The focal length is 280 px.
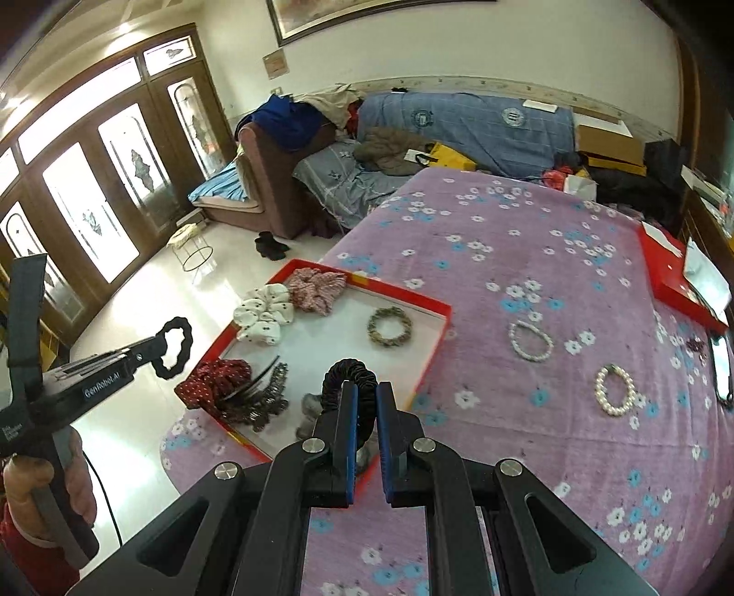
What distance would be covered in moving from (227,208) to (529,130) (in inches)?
91.26

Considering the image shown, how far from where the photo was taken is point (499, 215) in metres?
0.496

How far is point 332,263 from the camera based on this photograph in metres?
0.463

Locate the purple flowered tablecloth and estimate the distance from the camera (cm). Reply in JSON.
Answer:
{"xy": [505, 257], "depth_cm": 41.8}

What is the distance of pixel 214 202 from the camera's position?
2186mm

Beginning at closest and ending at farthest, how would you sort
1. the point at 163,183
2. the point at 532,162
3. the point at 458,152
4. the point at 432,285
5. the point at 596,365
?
1. the point at 596,365
2. the point at 432,285
3. the point at 532,162
4. the point at 458,152
5. the point at 163,183

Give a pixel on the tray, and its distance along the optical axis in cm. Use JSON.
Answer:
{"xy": [434, 339], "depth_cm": 33.8}

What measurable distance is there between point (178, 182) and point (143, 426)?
9.138ft

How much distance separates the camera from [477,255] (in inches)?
17.01

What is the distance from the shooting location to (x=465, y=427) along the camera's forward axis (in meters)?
0.266

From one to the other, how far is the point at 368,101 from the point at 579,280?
195.0 cm

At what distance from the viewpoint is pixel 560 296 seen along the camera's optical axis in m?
0.345

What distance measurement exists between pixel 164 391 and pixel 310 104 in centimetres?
203.4

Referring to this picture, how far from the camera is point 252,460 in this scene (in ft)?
0.898

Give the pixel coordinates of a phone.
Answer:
(723,367)

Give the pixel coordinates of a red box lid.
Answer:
[675, 284]

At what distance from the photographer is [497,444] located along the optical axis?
0.247 meters

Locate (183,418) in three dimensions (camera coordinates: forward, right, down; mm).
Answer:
(319, -251, 144)

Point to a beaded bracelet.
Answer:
[390, 327]

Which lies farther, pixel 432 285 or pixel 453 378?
pixel 432 285

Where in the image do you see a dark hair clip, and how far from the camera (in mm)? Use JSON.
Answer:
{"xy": [262, 394], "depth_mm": 286}

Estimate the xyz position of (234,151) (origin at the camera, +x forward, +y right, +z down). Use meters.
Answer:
(2.979, -1.694, -2.187)

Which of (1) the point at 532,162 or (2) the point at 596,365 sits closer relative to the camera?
(2) the point at 596,365
